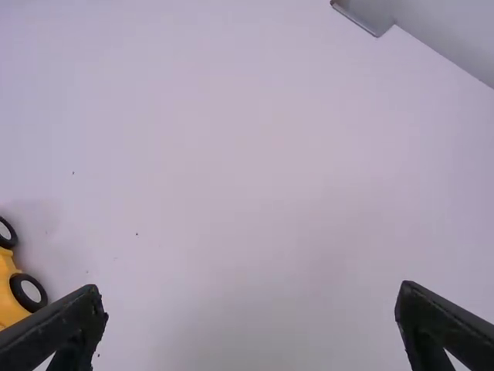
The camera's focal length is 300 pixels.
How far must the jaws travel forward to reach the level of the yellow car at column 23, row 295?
The yellow car at column 23, row 295 is 60 mm ahead.
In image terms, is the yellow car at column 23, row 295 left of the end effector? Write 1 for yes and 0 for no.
1
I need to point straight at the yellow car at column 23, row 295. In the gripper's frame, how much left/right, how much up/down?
Move the gripper 132 mm to the left and 60 mm down.
